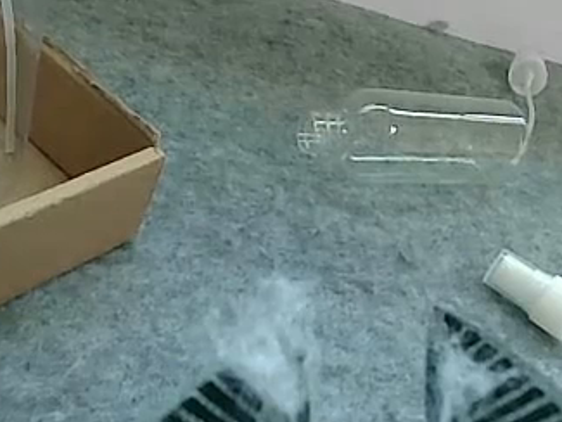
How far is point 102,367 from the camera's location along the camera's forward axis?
0.238 meters

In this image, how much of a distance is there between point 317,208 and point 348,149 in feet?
0.151

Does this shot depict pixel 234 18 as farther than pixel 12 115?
Yes

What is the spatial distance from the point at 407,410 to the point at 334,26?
23.7cm

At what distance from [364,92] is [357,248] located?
11.0cm

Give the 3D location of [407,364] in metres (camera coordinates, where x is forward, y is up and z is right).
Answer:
(0.269, -0.053, 0.044)

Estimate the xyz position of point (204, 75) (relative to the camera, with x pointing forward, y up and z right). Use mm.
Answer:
(358, 61, -34)

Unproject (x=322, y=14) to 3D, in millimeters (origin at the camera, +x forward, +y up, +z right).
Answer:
(428, 108, 23)

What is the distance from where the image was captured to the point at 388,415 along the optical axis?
25.2 cm

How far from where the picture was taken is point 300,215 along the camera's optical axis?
30.9 cm

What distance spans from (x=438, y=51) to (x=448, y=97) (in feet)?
0.143

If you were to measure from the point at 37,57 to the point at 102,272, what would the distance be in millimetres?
73

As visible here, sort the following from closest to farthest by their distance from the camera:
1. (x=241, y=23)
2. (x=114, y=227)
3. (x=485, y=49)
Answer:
(x=114, y=227), (x=241, y=23), (x=485, y=49)

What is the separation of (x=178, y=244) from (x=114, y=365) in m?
0.055

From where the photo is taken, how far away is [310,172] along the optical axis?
330 millimetres

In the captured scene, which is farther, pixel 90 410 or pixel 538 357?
pixel 538 357

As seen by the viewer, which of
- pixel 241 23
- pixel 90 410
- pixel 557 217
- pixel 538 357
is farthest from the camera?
pixel 241 23

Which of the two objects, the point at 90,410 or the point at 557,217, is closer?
the point at 90,410

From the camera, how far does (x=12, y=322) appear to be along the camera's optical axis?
24.1 cm

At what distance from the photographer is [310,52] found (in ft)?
1.305

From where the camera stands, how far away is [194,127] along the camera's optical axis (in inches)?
12.98

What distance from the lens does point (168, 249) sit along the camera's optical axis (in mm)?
277

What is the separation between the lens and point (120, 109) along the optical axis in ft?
0.888
